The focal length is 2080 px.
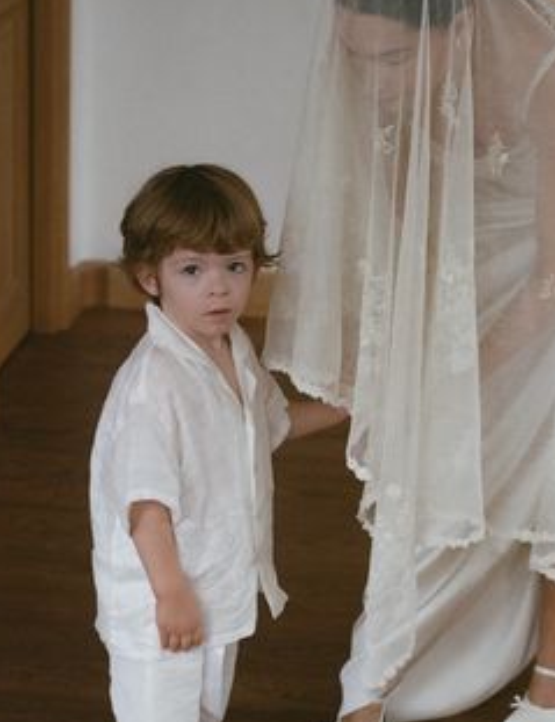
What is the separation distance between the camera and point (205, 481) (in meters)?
2.70

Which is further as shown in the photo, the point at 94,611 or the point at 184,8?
the point at 184,8

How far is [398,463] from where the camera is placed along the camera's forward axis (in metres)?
2.98

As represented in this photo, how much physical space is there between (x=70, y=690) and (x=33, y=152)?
96.1 inches

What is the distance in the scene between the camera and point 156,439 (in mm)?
2619

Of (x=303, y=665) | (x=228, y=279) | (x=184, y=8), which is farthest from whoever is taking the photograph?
(x=184, y=8)

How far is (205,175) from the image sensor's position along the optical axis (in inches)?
105

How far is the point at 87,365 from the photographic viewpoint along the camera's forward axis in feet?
17.6

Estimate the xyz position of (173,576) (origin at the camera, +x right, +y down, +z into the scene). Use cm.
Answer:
(-13, 27, 260)

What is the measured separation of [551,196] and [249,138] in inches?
108

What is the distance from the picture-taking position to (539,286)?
3.11 meters

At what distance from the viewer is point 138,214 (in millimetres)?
2661

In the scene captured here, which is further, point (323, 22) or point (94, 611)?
point (94, 611)

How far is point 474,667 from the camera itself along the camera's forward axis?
135 inches

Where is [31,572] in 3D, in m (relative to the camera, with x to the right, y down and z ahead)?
(-0.47, 0.40, 3.97)

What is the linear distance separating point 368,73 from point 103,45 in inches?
116

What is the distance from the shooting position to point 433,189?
2943mm

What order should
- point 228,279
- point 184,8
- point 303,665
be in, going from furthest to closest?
point 184,8 > point 303,665 > point 228,279

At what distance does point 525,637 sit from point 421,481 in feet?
1.88

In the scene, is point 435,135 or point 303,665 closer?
point 435,135

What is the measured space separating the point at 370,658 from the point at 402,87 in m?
0.85

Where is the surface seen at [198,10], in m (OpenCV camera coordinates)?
(-0.21, -0.95, 5.70)

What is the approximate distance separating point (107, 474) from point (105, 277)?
10.8 feet
